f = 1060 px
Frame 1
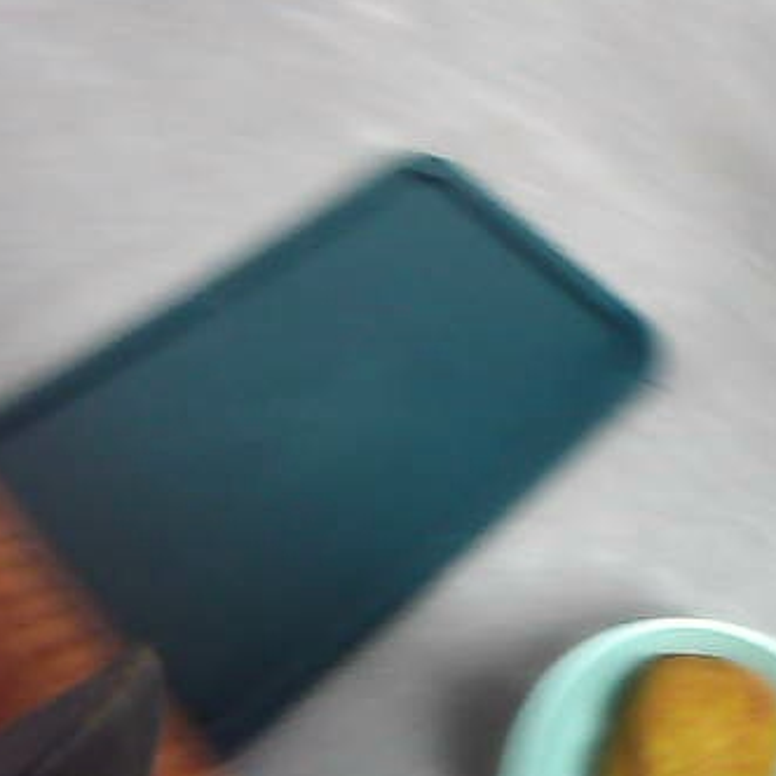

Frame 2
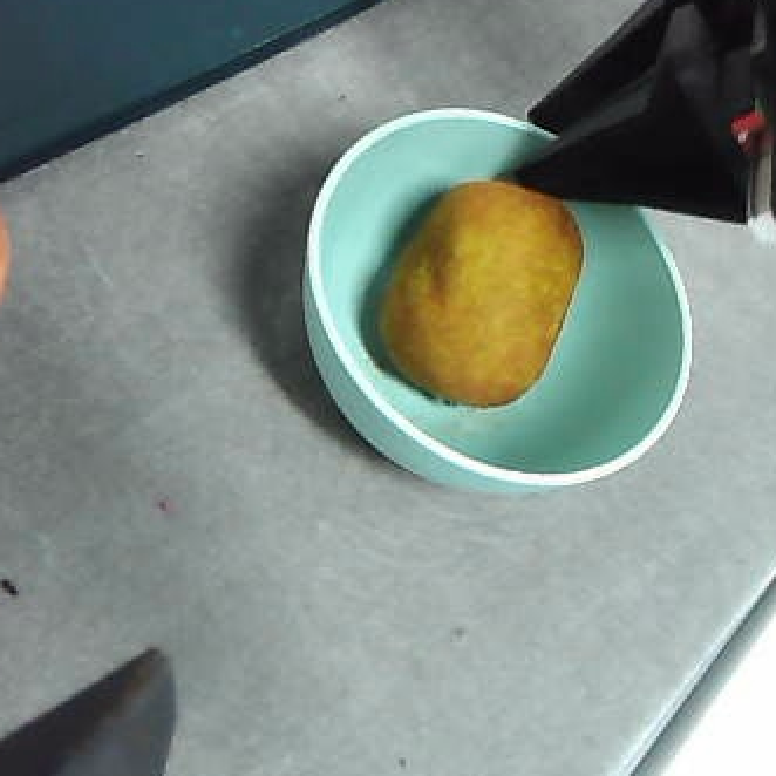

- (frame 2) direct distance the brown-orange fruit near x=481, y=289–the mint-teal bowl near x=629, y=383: 5.7 cm
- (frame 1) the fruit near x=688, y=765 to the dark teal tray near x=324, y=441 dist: 18.4 cm
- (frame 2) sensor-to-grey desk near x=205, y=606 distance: 28.9 cm
